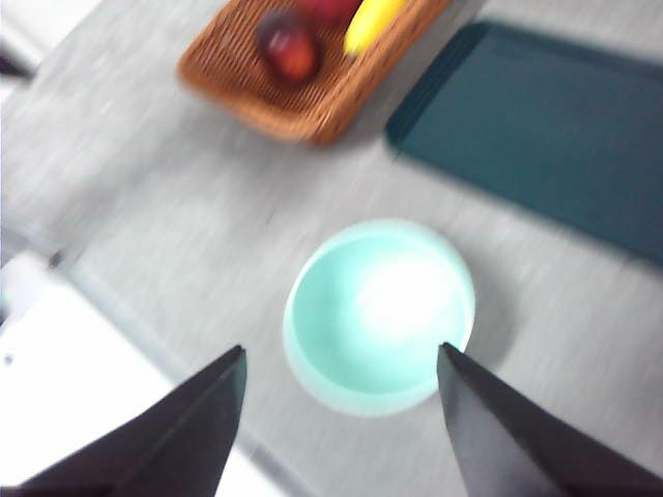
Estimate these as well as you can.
From the end effector fingertips to the wicker basket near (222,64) it is 428 millimeters.
From the end effector fingertips to the teal bowl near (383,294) it is 231 millimeters.
